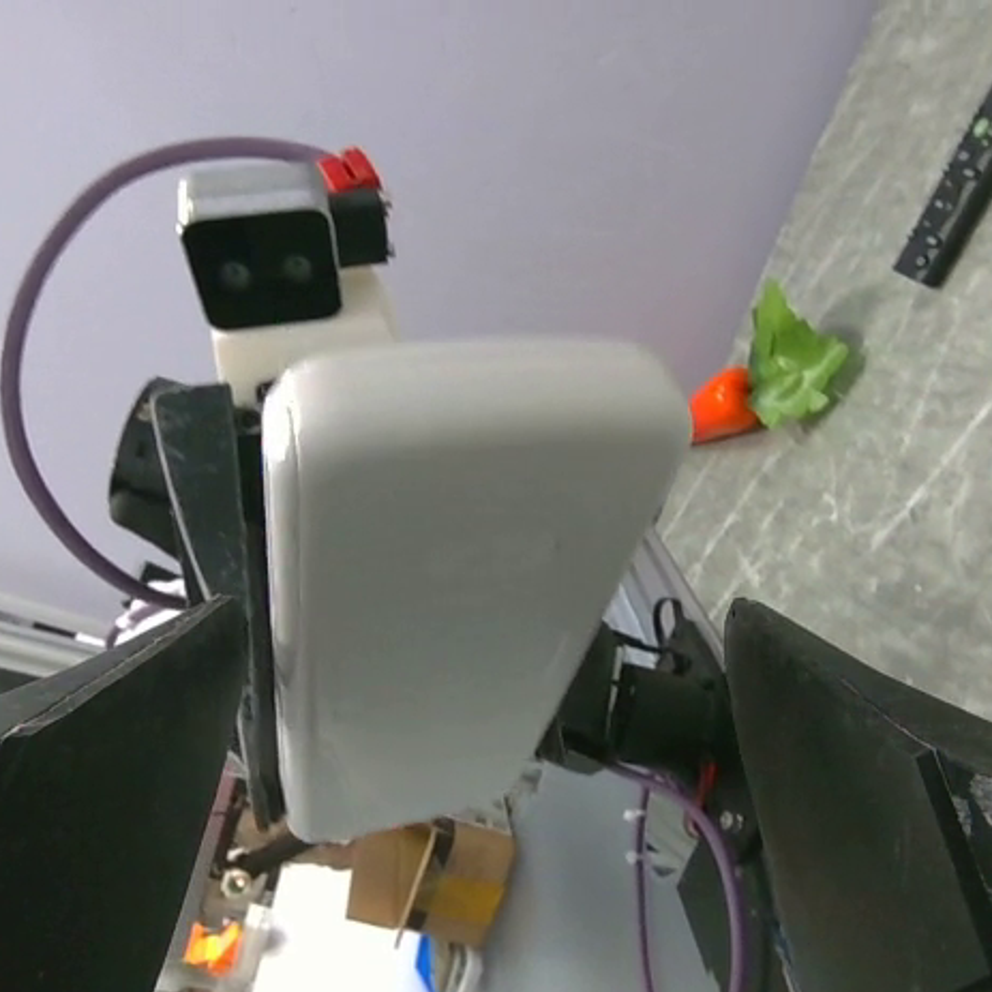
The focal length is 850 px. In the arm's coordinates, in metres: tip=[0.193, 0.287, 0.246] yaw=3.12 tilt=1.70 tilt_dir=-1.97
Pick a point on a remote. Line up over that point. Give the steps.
Remote: at (973, 183)
Going straight down, the gripper lands: right of the image
Gap right in the image ≈ 0.116 m, ignoring height (the point only appears left of the landing spot because of the viewpoint)
Gap up in the image ≈ 0.339 m
Image right, in the arm's axes = (cos(yaw), sin(yaw)) = (cos(3.12), sin(3.12)) = (-1.000, 0.022)
Image up, in the arm's axes = (-sin(yaw), cos(yaw)) = (-0.022, -1.000)
Move = gap right · image right + gap up · image up = 0.116 · (-1.000, 0.022) + 0.339 · (-0.022, -1.000) = (-0.123, -0.336) m
Target = tip + move = (0.193, 0.287) + (-0.123, -0.336) = (0.070, -0.049) m
Length of the move = √((-0.123)² + (-0.336)²) = 0.358 m
Already lined up (within 0.02 m)? 0.358 ≥ 0.02, so no
